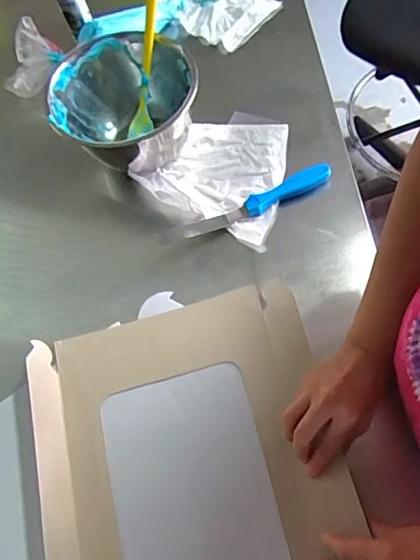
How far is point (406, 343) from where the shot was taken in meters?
0.349

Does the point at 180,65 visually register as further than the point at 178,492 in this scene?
Yes

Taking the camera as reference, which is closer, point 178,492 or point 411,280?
point 411,280

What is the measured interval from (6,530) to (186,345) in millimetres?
256

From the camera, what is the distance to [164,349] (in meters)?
0.514

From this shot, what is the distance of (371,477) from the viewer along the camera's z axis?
451 mm

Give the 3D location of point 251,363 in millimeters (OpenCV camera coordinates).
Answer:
(50, 97, 494)

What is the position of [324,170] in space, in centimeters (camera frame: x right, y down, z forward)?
(14.6, -12.4, 57.2)

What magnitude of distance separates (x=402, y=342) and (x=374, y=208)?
3.852 feet

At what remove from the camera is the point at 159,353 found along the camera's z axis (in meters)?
0.514

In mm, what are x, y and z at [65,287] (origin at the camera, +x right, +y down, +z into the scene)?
(-163, 20, 604)

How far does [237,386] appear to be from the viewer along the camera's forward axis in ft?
1.612

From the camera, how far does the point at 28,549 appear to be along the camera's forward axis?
46.9 cm

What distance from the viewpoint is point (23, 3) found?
102.4cm

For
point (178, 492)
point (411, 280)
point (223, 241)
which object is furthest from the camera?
point (223, 241)

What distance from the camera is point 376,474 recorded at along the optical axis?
450 millimetres

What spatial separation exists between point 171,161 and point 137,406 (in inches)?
12.27

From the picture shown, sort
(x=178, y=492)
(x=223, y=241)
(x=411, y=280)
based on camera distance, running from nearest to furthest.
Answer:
(x=411, y=280)
(x=178, y=492)
(x=223, y=241)

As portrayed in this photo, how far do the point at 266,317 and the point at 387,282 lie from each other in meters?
0.142

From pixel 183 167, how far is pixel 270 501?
418 millimetres

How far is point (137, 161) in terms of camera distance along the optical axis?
612mm

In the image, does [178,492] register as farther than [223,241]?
No

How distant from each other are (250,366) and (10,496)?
0.280 m
